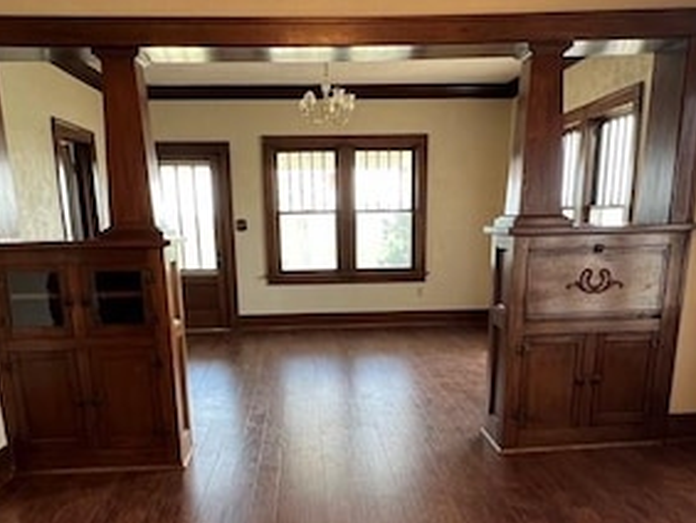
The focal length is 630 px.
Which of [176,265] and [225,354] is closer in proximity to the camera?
[176,265]

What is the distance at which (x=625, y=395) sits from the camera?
12.1 ft

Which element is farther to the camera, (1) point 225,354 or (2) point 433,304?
(2) point 433,304

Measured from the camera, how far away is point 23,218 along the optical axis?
15.3 feet

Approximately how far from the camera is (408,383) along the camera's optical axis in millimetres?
5261

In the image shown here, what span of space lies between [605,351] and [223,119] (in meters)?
5.39

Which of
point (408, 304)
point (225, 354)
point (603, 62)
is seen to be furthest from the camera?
point (408, 304)

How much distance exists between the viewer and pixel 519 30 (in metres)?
3.51

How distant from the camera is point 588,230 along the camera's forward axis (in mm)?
3569

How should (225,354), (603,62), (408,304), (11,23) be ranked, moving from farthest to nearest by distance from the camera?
(408,304), (225,354), (603,62), (11,23)

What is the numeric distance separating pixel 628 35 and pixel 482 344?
380cm

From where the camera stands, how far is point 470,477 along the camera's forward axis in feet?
10.7

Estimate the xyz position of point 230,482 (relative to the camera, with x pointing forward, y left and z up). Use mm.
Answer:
(3247, 636, -1214)

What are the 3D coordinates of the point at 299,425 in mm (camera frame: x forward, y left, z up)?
(4196, 329, -1156)

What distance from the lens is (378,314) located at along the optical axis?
7.84 m

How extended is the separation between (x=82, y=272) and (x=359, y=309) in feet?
15.6

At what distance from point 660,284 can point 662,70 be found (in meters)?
1.18

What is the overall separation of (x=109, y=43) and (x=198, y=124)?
4332 mm

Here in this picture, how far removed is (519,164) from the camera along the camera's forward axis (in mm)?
3656

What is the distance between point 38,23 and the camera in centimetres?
336

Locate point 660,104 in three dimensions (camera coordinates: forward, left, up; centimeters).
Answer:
(380, -176, 82)

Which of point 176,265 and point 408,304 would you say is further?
point 408,304

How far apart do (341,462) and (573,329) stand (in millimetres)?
1541
